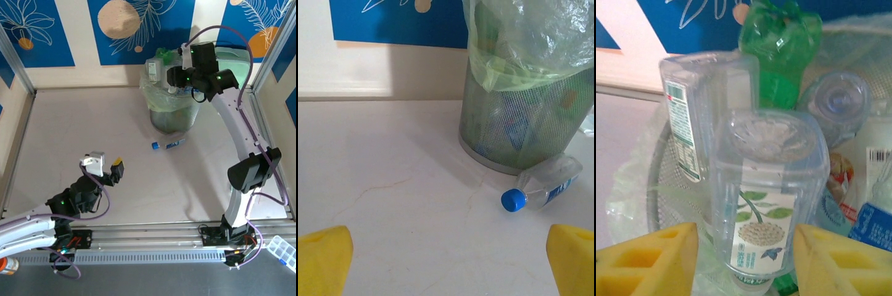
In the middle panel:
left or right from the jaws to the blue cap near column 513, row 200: right
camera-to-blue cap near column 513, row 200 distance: 33 cm
